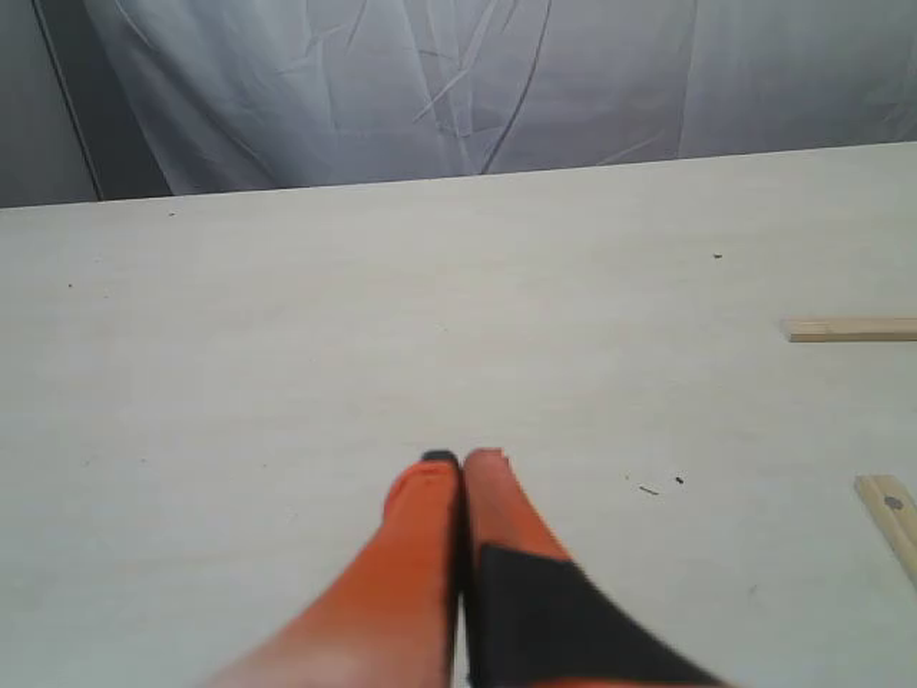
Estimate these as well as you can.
From the camera, how far is the stick located at (886,498)?
about 336mm

Which way is the stick located at (886,498) from the fingertips, left or right, and how far?
201mm right

